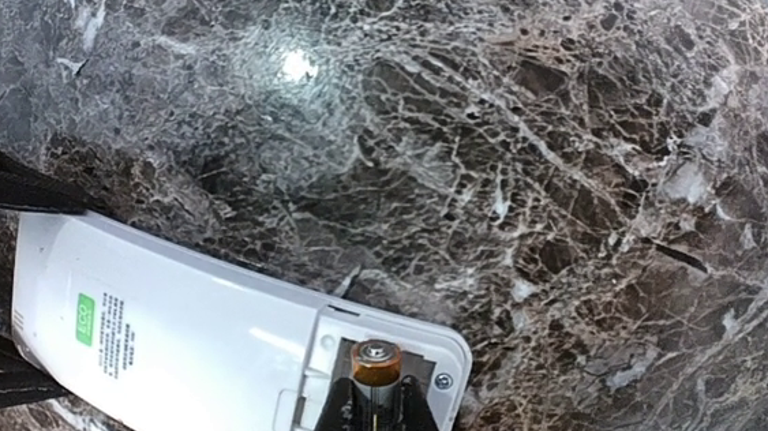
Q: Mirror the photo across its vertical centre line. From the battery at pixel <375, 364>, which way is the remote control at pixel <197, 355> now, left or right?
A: right
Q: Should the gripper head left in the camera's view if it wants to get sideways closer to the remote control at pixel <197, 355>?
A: yes
